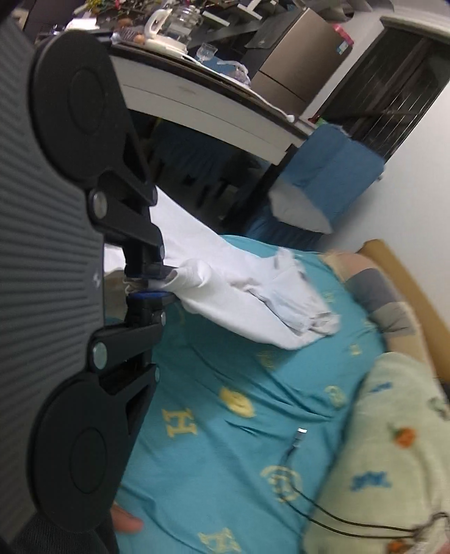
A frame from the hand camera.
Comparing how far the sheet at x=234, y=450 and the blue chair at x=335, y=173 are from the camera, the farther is the blue chair.
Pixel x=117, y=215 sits sixty-three millimetres from the camera.
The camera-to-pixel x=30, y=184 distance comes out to thirty-three millimetres.
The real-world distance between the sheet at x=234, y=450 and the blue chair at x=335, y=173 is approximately one thousand four hundred sixty-seven millimetres.
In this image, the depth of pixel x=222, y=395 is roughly three hundred eighty-one millimetres.
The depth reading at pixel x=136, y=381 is seventy-three millimetres.
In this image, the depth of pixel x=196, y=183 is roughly one thousand seven hundred seventy-nine millimetres.
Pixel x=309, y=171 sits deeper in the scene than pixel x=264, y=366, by one thousand sixty-four millimetres.
